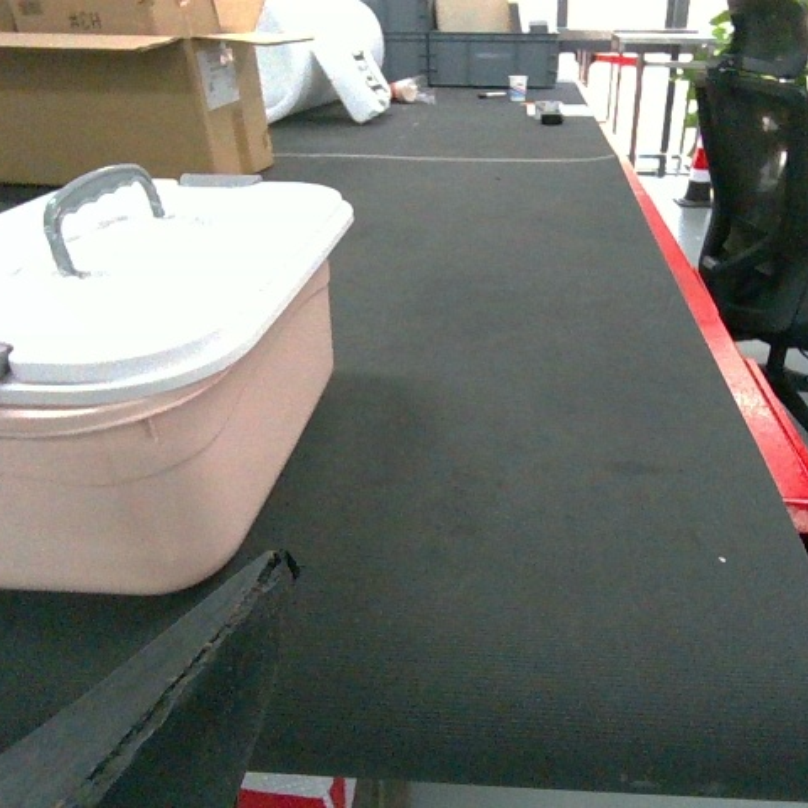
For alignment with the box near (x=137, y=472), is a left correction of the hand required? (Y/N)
Y

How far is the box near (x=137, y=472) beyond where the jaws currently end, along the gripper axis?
18.0 cm

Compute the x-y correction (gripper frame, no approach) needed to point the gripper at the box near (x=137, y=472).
left: 18.0 cm, then down: 10.8 cm

